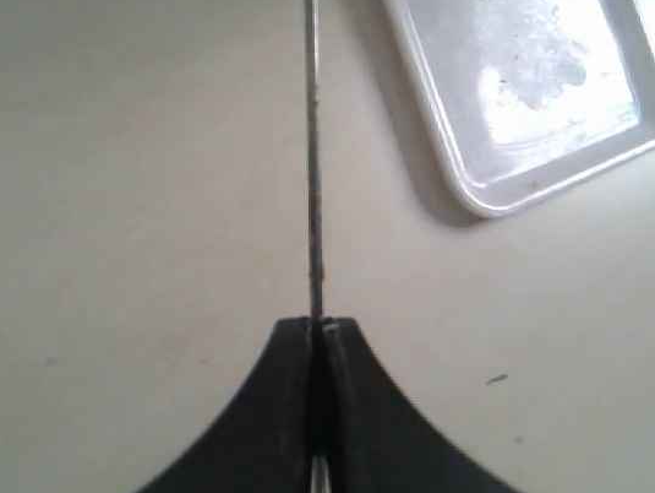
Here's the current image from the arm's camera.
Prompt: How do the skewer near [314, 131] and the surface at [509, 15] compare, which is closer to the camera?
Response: the skewer near [314, 131]

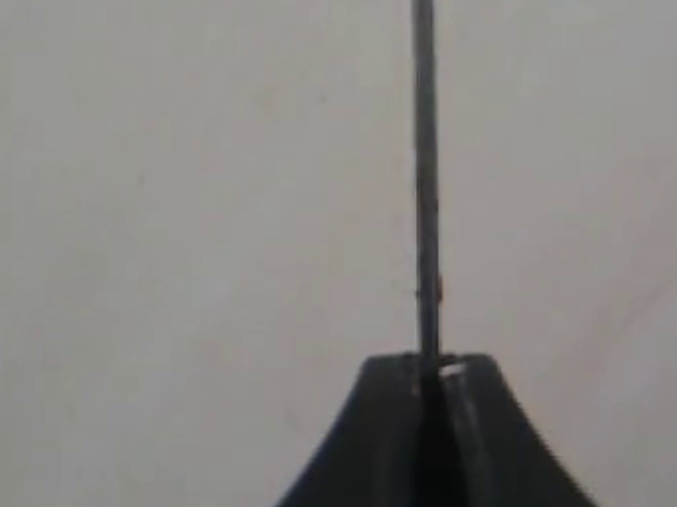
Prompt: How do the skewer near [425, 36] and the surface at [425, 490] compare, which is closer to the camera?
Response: the surface at [425, 490]

